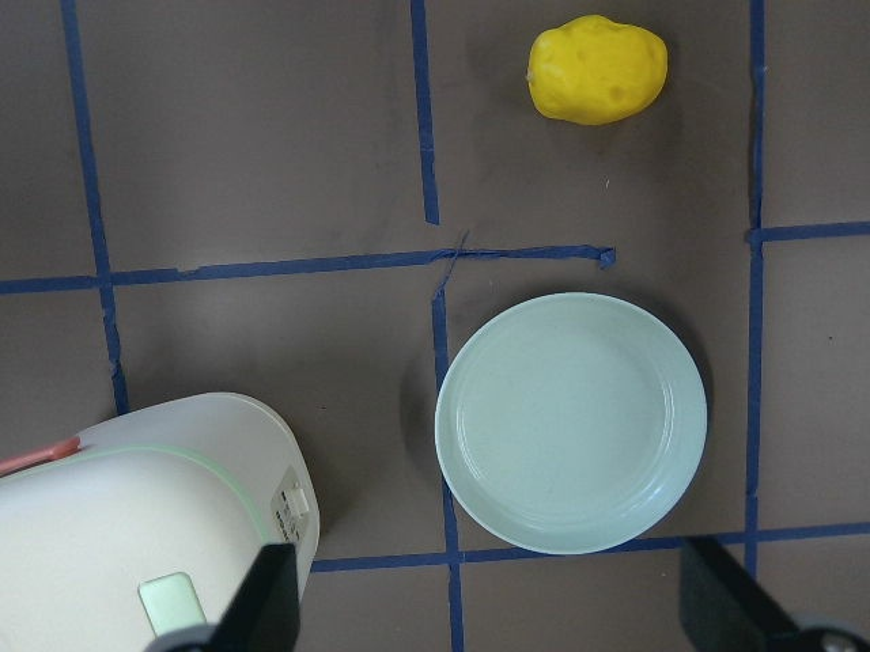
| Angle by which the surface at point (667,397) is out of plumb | 73° |
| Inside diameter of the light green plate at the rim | 0.19 meters |
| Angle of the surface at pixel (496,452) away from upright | 83° |
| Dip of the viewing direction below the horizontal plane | 80° |
